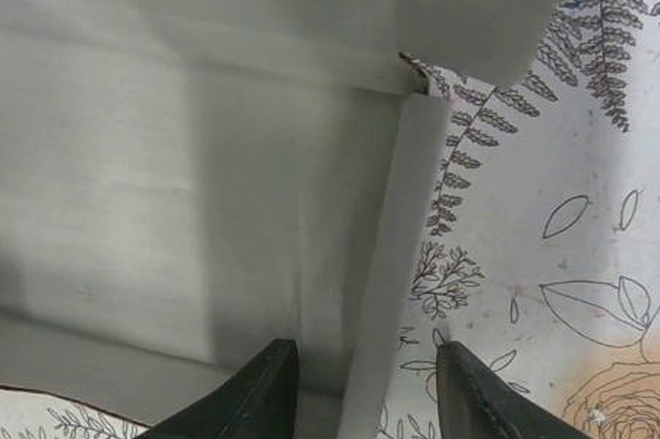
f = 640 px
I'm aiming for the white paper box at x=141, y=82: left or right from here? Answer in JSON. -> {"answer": "left"}
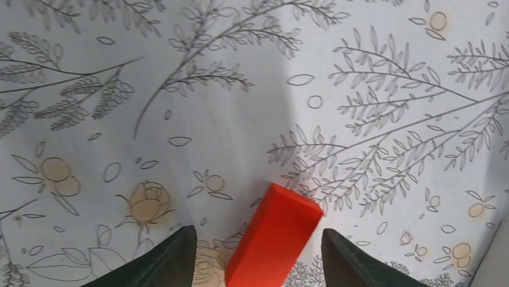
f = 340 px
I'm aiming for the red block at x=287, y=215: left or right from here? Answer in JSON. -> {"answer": "right"}
